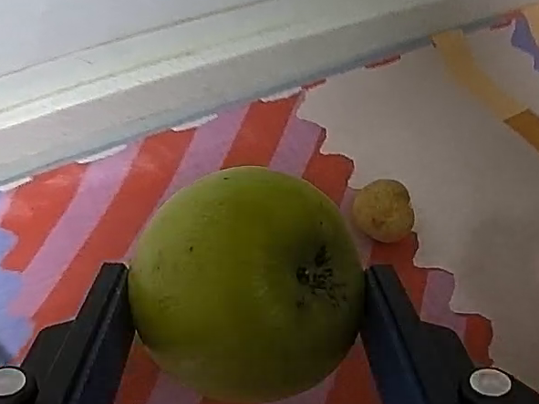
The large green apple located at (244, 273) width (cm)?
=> 4.6
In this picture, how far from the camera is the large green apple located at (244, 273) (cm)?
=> 9.5
